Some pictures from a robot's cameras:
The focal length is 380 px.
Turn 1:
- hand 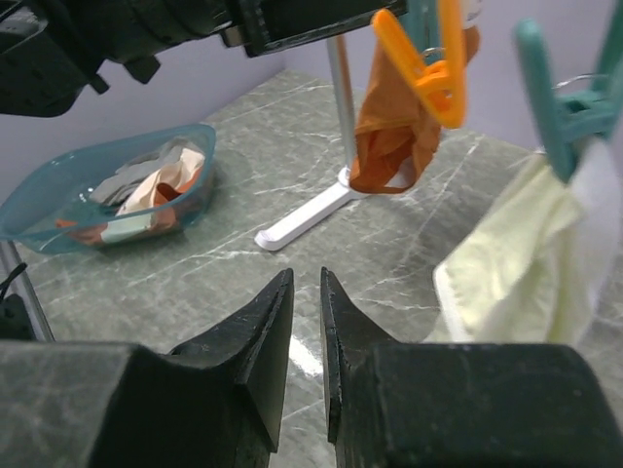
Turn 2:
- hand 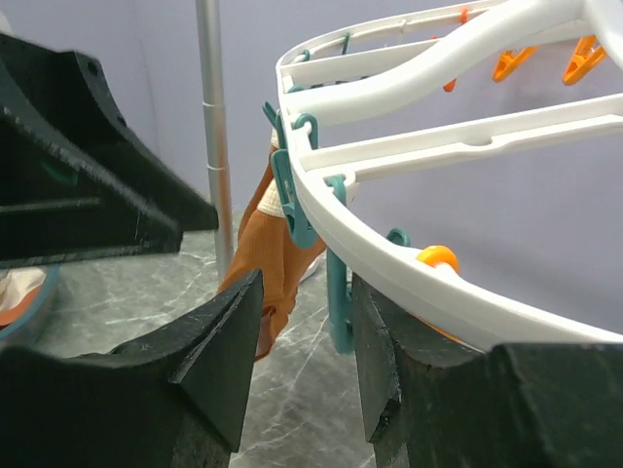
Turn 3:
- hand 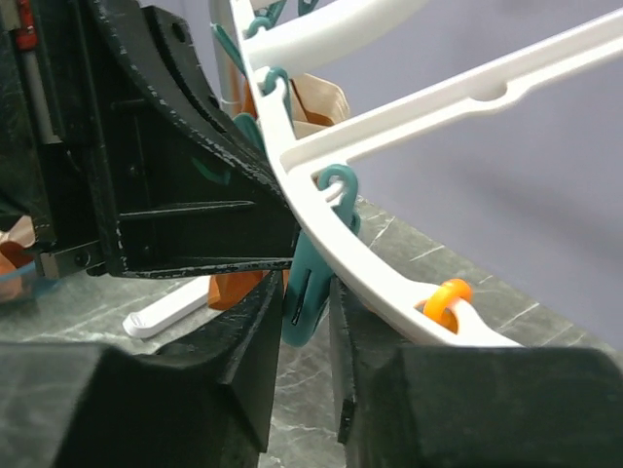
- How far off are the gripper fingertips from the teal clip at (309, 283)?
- Approximately 1.7 cm.
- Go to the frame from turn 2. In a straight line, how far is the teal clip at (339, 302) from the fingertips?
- Approximately 1.8 cm.
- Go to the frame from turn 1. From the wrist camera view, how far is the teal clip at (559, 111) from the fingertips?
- Approximately 10.2 cm.
